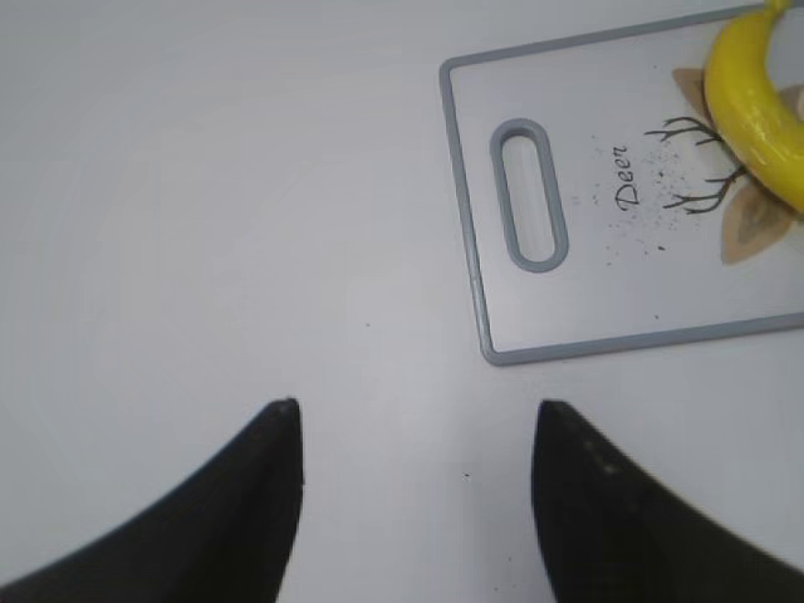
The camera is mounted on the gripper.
Compared with the fingertips, the banana at (760, 131) sits off to the side by 21.4 centimeters to the right.
The gripper, to aim squarely at the banana at (760, 131), must move in the image up.
Along the tool axis, the banana at (760, 131) sits beyond the tool tip by 29.0 centimeters.
